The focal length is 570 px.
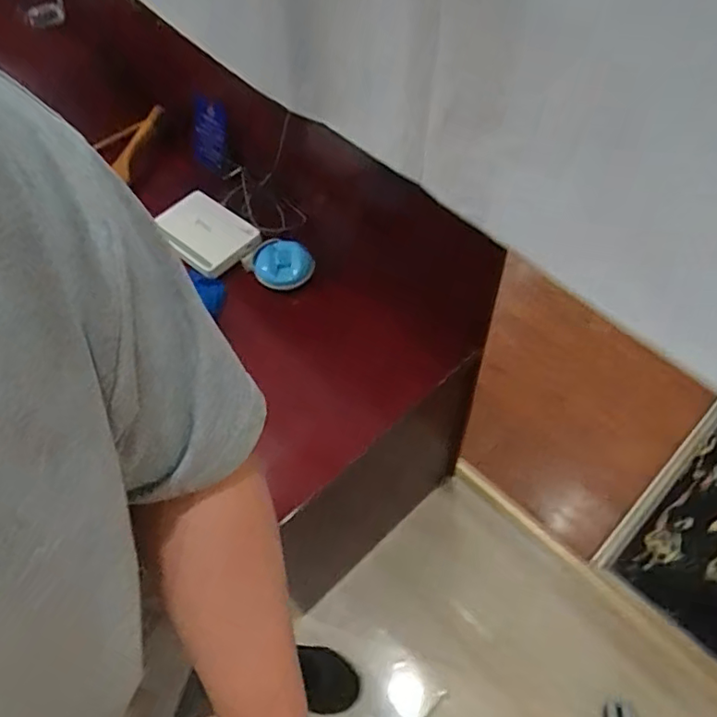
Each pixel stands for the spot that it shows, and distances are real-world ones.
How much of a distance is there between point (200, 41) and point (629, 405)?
1.369 metres

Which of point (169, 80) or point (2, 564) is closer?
point (2, 564)

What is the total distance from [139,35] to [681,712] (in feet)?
6.353

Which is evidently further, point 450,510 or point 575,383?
point 575,383

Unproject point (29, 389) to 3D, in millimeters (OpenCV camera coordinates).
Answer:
(-134, 13, 233)

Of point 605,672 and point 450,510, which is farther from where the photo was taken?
point 450,510

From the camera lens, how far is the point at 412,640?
4.442ft

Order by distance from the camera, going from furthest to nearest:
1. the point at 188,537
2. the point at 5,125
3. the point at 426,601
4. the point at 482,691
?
the point at 426,601, the point at 482,691, the point at 188,537, the point at 5,125

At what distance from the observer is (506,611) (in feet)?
4.455

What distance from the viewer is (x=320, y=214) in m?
1.224

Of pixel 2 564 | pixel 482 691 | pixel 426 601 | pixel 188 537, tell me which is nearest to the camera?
pixel 2 564

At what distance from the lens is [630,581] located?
4.526ft

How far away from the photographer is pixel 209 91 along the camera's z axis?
1.325 metres

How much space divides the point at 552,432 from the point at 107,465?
1549 mm

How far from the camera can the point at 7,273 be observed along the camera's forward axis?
0.219 m

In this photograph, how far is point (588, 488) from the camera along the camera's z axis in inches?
62.02

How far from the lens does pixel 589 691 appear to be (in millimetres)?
1227

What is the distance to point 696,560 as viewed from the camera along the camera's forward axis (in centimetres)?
136.1

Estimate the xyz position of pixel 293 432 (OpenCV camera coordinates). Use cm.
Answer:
(-14.4, 16.5, 126.5)

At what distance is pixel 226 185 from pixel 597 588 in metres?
1.289

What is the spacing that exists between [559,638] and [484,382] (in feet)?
2.361

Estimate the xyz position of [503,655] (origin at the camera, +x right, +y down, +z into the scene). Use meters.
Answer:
(0.332, 0.681, 1.312)

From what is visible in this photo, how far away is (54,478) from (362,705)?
4.023ft
